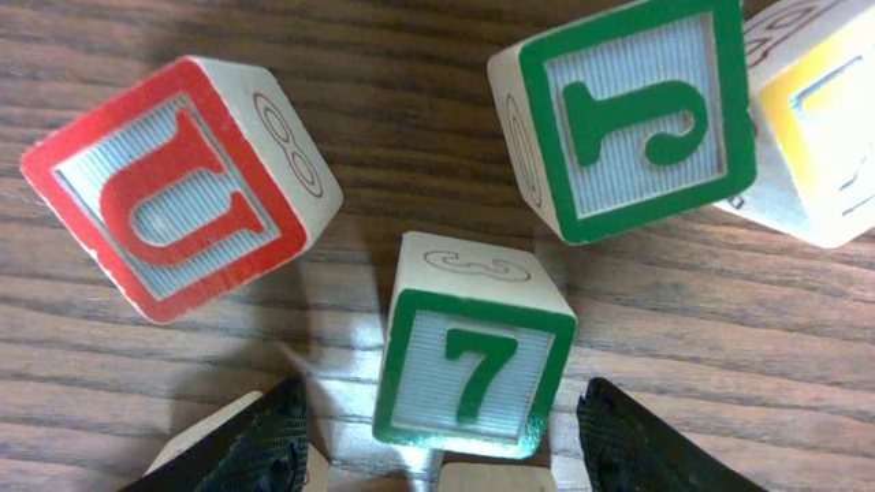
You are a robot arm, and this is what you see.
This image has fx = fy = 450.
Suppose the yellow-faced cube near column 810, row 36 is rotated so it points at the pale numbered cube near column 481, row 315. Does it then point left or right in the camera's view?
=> left
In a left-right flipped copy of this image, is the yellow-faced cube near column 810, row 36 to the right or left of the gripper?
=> left
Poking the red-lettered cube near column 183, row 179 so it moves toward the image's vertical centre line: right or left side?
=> left
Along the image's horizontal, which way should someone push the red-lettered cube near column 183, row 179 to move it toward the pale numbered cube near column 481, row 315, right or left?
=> right
